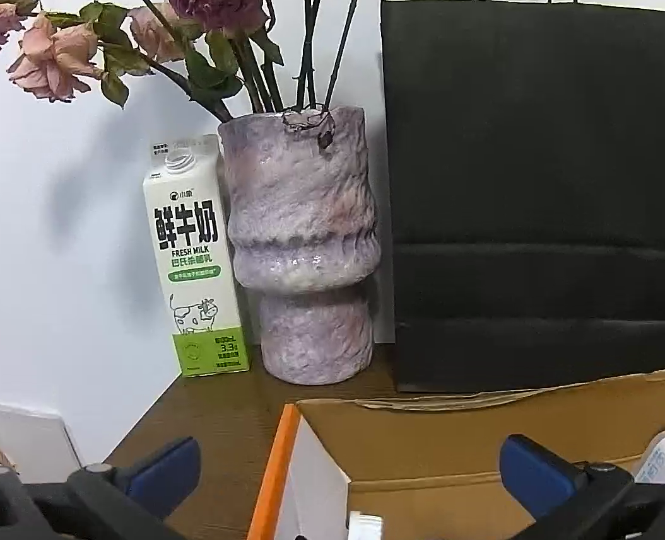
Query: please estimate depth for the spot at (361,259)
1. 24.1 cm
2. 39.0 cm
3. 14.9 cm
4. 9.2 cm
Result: 2
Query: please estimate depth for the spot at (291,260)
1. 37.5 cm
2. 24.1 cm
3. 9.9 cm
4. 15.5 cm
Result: 1
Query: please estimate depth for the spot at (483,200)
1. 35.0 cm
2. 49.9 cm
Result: 1
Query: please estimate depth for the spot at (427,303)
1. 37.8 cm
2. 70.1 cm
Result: 1
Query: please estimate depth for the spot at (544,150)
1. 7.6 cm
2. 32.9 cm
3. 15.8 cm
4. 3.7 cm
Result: 2
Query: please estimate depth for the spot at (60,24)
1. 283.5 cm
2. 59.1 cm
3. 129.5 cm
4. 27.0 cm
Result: 4
